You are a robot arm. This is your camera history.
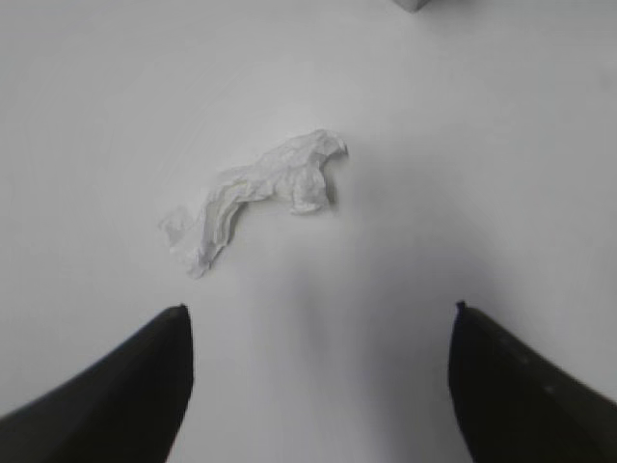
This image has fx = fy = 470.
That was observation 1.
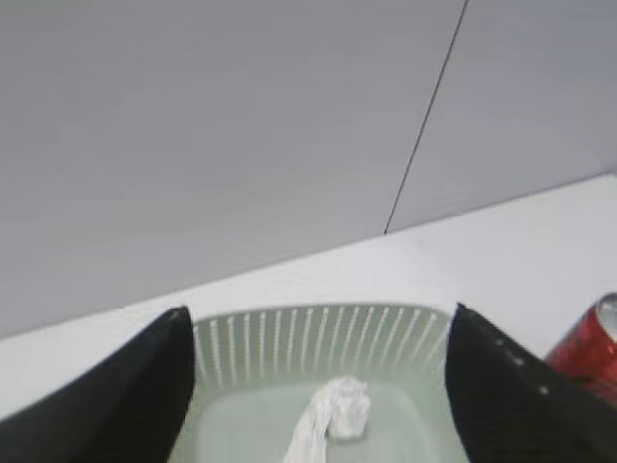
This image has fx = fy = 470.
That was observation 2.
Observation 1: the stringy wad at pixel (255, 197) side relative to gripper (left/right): left
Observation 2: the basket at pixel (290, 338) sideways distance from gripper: 0.7 in to the left
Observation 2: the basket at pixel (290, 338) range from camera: 14.9 in
